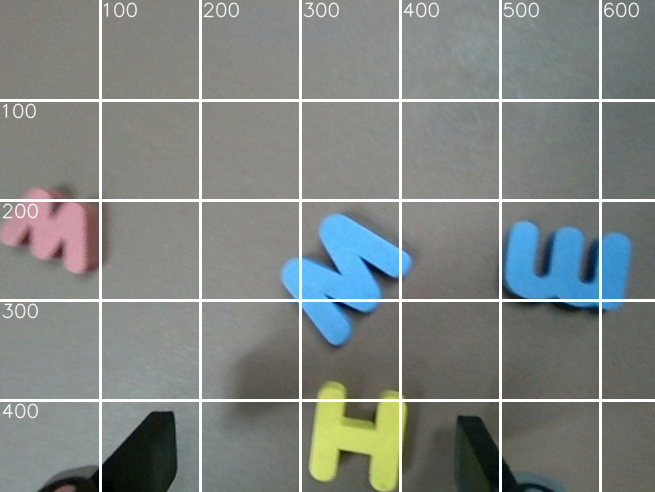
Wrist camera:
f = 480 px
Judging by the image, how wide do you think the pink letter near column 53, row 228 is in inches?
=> Roughly 0.9 in.
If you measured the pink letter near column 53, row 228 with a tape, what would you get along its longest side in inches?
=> 1.3 in, roughly.
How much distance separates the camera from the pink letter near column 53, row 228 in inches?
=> Maybe 6.6 in.
